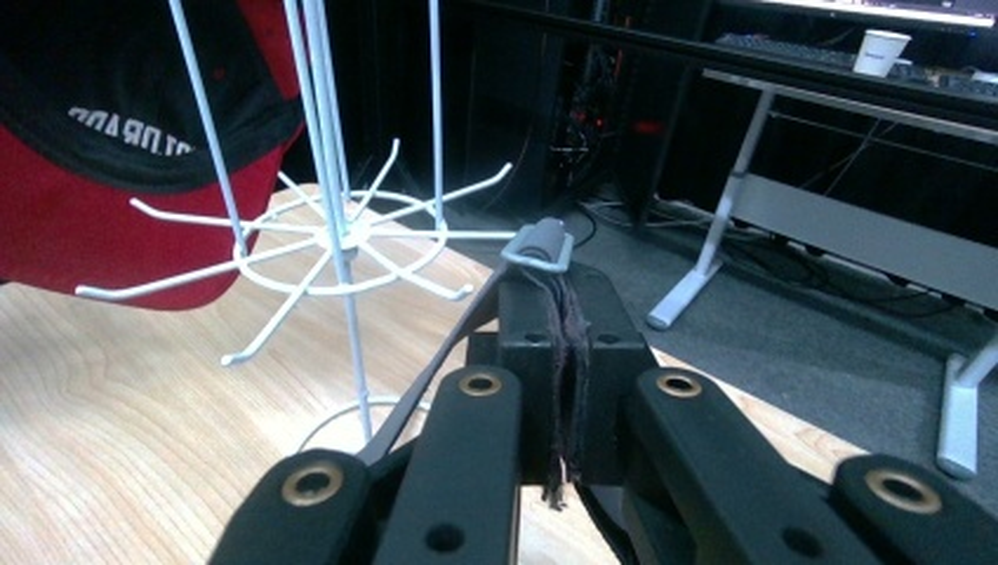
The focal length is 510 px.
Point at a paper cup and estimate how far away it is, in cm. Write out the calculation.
Position in the image: (881, 48)
Edge pixels: (862, 47), (897, 59)
Size in the image = √((897 - 862)² + (59 - 47)²) = 37 px
Actual size ≈ 6.7 cm
Depth = focal length · actual size / size in the image = 510 · 6.7 / 37 = 92.4 cm
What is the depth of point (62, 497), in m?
0.336
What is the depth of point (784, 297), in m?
1.682
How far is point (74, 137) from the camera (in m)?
0.306
